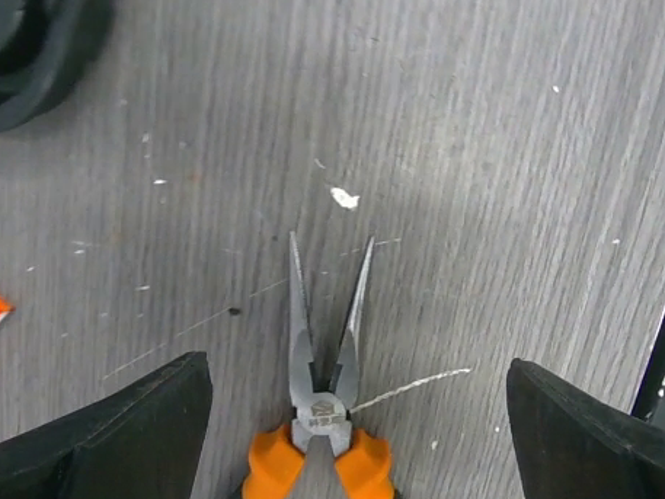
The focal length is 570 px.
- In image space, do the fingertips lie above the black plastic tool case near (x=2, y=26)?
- No.
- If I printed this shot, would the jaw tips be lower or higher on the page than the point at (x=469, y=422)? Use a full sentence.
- In the shot, the jaw tips appear higher than the point at (x=469, y=422).
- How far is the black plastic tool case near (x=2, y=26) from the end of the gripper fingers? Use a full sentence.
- The gap from the gripper tips to the black plastic tool case near (x=2, y=26) is around 12.6 cm.
